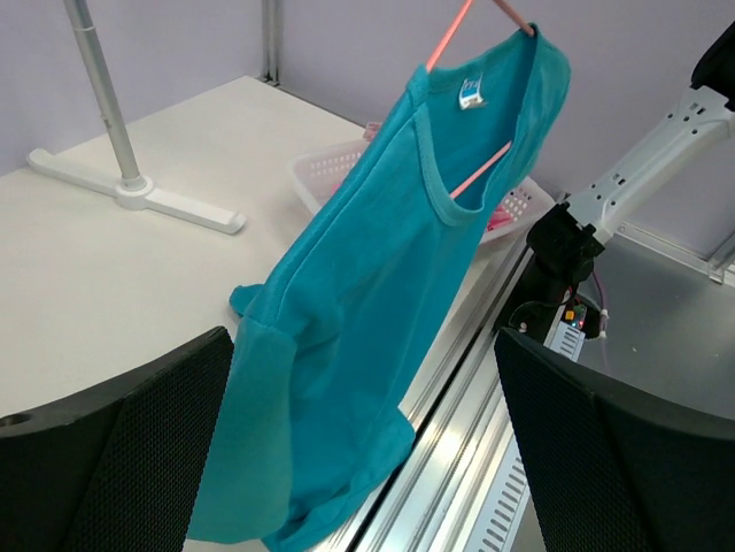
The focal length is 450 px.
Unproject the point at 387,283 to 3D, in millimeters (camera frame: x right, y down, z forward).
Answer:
(11, 2, 274)

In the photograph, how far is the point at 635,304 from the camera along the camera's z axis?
0.698 m

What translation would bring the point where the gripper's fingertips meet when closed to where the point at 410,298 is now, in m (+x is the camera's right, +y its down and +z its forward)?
(0.029, -0.007, 0.148)

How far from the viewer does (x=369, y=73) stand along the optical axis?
37.70 inches

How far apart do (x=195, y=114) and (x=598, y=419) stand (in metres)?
0.967

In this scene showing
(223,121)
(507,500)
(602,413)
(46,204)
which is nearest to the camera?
(602,413)

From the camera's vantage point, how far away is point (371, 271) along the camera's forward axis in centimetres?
23.2

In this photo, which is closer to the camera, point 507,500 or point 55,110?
point 507,500

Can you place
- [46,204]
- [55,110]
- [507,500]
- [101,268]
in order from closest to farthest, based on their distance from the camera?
[507,500]
[101,268]
[46,204]
[55,110]

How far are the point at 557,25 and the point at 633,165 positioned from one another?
1.125 feet

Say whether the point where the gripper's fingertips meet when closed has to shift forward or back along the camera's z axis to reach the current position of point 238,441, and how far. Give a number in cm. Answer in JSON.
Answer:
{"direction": "forward", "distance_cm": 5.8}

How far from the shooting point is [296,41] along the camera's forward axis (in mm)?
1007

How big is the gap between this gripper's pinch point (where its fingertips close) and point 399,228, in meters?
0.098

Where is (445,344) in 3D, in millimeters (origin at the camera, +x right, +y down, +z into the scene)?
(101, 85, 598)

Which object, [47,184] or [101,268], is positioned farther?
[47,184]

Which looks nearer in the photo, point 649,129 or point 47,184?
point 47,184

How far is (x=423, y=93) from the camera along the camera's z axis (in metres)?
0.214

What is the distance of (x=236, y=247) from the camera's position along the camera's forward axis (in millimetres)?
662

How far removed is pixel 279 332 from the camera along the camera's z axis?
0.182m

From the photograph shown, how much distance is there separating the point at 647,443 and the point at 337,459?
0.357 metres

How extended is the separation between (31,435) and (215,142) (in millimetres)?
860

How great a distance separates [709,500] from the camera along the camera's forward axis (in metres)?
0.058

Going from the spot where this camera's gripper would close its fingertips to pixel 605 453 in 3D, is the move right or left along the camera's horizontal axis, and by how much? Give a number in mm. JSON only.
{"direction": "right", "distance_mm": 45}

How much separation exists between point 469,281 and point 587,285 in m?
0.198

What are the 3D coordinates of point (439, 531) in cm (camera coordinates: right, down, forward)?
(7.0, 25.0, 44.3)

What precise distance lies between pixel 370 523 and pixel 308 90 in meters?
0.948

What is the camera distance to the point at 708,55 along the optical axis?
19.42 inches
